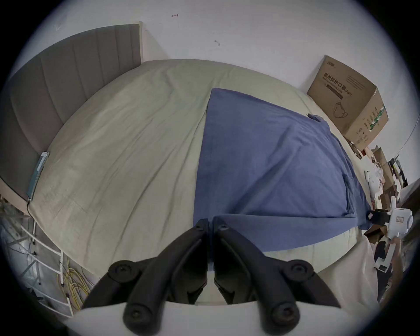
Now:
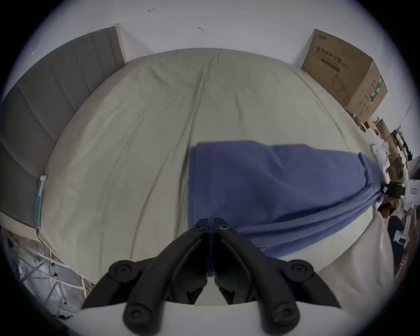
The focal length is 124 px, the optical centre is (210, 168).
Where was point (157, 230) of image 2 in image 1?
[148, 222]
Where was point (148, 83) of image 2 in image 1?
[161, 87]
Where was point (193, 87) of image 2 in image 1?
[201, 98]
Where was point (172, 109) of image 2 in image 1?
[180, 115]
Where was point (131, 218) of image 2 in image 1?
[126, 207]
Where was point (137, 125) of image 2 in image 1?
[145, 124]
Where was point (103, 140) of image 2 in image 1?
[110, 132]
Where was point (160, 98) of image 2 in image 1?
[170, 103]
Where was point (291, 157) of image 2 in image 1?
[283, 174]
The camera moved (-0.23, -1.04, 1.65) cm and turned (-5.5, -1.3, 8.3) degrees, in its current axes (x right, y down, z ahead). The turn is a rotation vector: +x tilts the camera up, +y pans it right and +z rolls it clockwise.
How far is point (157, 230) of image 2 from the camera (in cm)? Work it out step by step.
Same point in image 1: (148, 222)
Lens distortion: too large to triangulate
Depth ≈ 13.8 cm
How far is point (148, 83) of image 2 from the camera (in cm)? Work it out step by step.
Same point in image 1: (161, 87)
Lens distortion: too large to triangulate
Depth ≈ 31.2 cm
